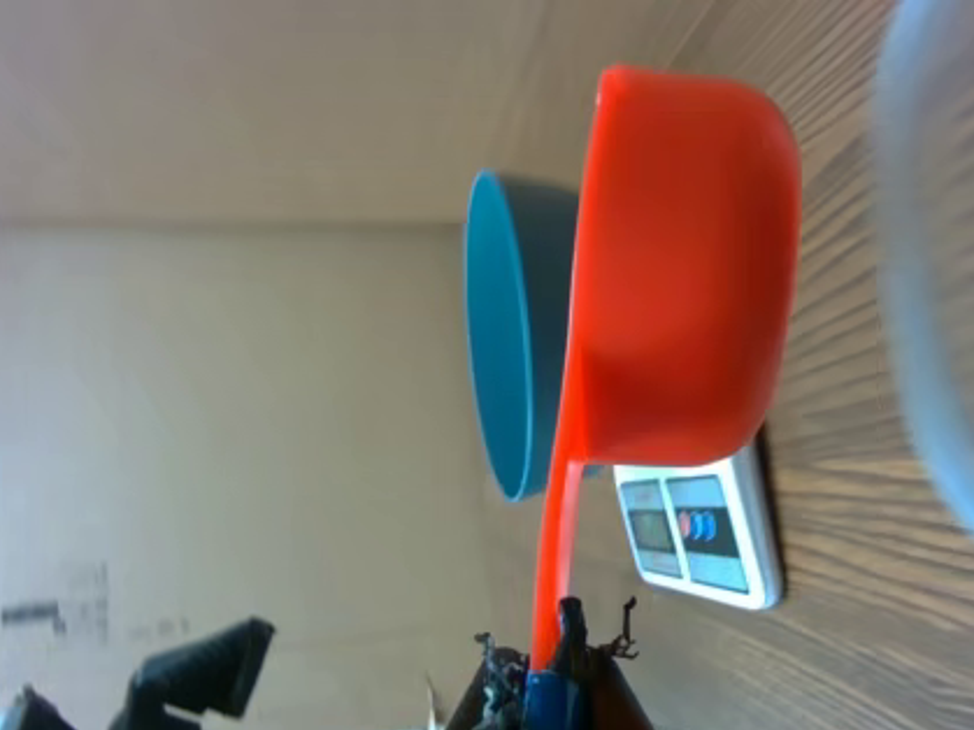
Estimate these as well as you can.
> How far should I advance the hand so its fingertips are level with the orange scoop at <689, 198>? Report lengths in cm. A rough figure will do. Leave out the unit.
3
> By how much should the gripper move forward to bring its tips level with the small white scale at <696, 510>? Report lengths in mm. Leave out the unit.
245
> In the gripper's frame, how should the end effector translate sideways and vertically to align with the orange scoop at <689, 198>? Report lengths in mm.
right by 15 / up by 56
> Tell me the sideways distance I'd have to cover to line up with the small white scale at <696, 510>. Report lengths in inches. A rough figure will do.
right by 2
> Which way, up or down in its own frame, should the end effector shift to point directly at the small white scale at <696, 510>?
down
